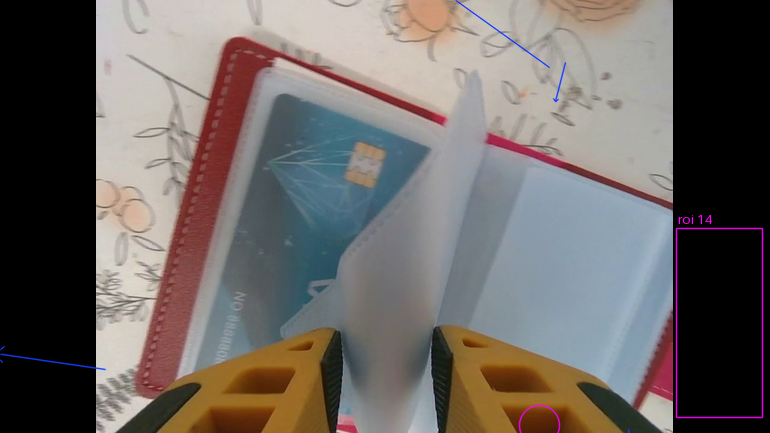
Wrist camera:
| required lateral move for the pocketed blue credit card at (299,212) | Left |
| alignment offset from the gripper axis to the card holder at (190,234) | Left 5.7 cm and up 2.1 cm |
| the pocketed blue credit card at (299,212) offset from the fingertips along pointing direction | 2.6 cm |
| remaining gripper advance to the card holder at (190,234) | 2.1 cm |
